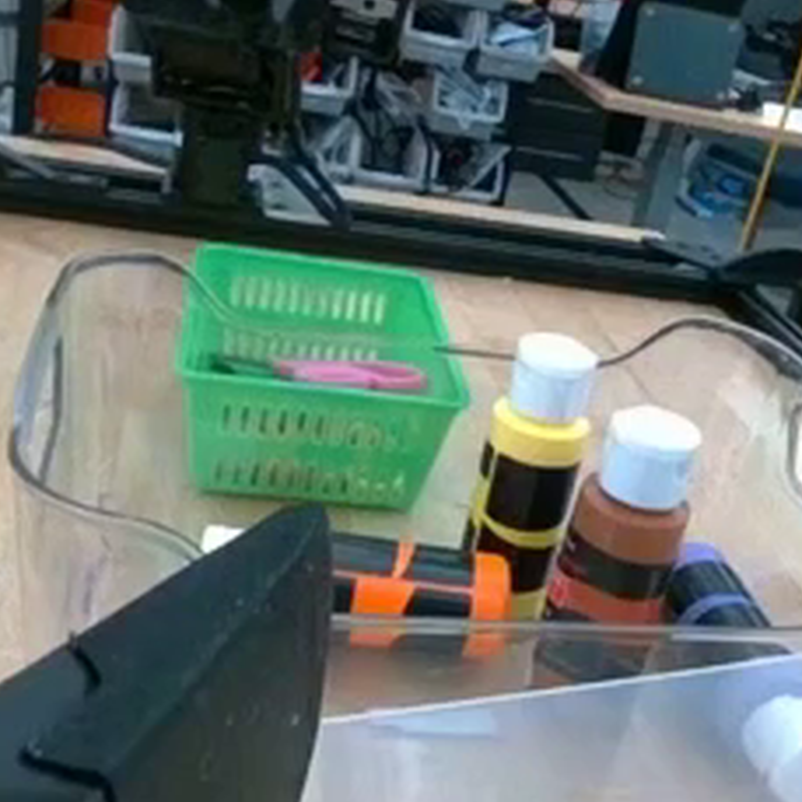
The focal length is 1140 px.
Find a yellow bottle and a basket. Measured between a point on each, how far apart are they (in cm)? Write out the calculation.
Yellow bottle: at (537, 446), depth ≈ 37.5 cm
Basket: at (295, 439), depth ≈ 43.7 cm
Difference across the image ≈ 8.9 cm
Depth difference = 43.7 - 37.5 = 6.2 cm
Straight-line distance = √(difference across the image² + depth difference²) = √(8.9² + 6.2²) = 10.8 cm
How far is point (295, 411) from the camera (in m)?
0.430
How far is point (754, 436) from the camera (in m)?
0.613
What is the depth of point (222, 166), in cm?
72.2
